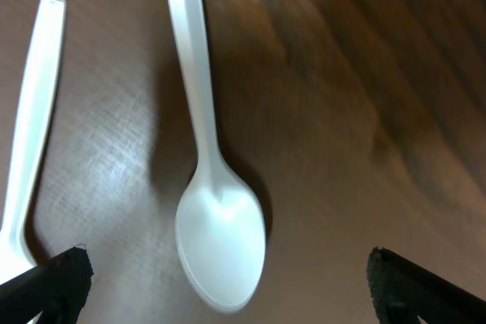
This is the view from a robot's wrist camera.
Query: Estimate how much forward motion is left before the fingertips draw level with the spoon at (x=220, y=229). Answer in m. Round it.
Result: 0.03 m.
